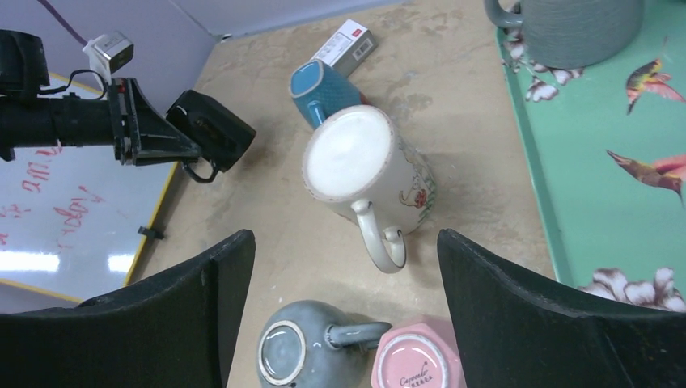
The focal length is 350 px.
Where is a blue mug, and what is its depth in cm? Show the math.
Location: (324, 93)
Endpoints: (296, 105), (347, 79)
Apparent span = √((347 − 296)² + (105 − 79)²) = 57 px
Physical span ≈ 6.9 cm
Distance from the camera = focal length × physical span ÷ apparent span = 350 × 6.9 ÷ 57 = 42.4 cm
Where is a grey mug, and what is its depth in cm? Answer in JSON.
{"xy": [578, 31], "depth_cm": 30.9}
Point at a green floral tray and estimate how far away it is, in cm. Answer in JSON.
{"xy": [601, 112], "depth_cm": 31.9}
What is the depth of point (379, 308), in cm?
36.5
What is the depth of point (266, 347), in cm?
31.4
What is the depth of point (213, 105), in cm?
51.4
